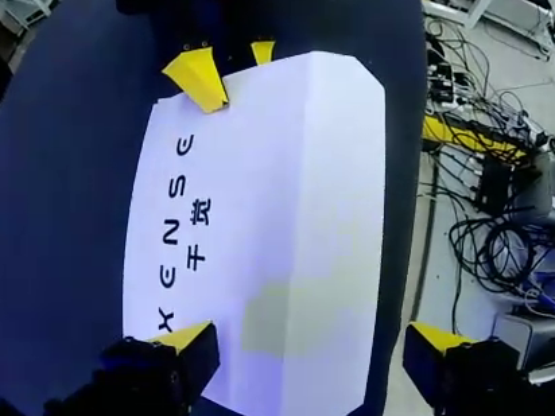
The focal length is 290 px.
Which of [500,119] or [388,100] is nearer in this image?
[388,100]

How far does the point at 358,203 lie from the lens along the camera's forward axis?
0.129 meters

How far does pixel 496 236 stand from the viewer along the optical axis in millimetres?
761

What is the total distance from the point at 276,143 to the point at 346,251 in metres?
0.059

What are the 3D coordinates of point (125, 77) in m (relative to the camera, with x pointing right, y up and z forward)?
(-0.172, 0.146, 0.262)

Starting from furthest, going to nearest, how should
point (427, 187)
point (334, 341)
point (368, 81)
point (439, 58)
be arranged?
point (439, 58)
point (427, 187)
point (368, 81)
point (334, 341)

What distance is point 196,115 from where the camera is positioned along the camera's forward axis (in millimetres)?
170

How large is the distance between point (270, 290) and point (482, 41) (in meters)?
1.679

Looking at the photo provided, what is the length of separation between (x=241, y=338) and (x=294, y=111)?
109 mm

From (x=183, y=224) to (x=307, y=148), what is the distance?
3.15 inches

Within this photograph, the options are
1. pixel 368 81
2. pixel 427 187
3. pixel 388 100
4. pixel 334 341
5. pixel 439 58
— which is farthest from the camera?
pixel 439 58

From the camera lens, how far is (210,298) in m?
0.134

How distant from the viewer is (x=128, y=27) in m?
0.281

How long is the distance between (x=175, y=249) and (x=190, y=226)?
0.68 inches

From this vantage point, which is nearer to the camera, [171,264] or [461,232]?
[171,264]

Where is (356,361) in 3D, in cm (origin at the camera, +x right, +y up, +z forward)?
(3.6, -7.3, 11.7)

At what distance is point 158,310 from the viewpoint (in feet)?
0.505

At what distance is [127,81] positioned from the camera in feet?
0.854

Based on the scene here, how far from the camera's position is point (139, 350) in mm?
74

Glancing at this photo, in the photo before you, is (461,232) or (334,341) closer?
(334,341)

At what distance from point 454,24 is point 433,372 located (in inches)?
65.22

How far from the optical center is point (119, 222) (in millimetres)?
232

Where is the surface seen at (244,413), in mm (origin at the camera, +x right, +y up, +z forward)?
(-19, -100, 112)
